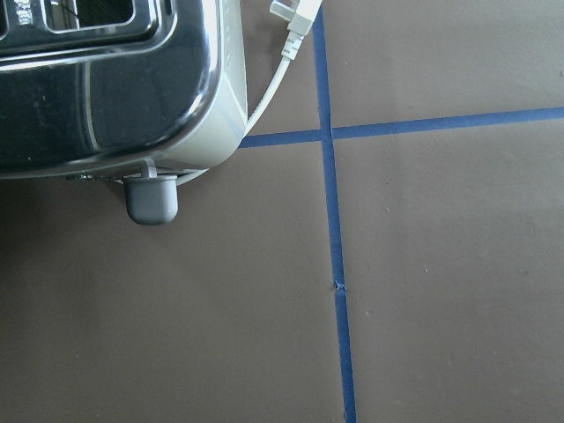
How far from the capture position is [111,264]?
0.35 meters

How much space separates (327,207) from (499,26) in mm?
208

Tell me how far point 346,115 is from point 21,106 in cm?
24.5

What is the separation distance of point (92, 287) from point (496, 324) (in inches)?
13.97

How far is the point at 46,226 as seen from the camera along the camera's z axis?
351 millimetres

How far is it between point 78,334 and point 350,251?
0.25 meters

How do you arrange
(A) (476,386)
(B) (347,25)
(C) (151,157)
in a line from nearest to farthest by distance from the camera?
(C) (151,157) < (B) (347,25) < (A) (476,386)

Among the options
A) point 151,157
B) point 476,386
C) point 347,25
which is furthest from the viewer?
point 476,386

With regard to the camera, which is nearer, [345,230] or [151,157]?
[151,157]

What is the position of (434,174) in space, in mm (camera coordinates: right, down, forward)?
(130, -34, 351)

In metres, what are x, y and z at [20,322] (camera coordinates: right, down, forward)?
(-0.229, 0.095, 0.357)

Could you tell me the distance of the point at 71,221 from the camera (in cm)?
35.1

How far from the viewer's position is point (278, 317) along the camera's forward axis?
1.177 feet

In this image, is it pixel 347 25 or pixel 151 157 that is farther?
pixel 347 25

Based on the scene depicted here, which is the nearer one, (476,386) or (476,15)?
(476,15)

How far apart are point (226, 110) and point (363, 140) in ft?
0.53

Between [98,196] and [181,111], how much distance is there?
216mm

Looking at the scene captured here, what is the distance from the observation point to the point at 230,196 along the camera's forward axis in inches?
13.81

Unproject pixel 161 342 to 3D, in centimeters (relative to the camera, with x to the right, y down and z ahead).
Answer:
(-10.6, 11.3, 35.9)

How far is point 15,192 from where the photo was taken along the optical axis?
348mm

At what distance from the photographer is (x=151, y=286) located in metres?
0.36

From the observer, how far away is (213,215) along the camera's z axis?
0.35 m

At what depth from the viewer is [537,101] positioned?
0.35 metres
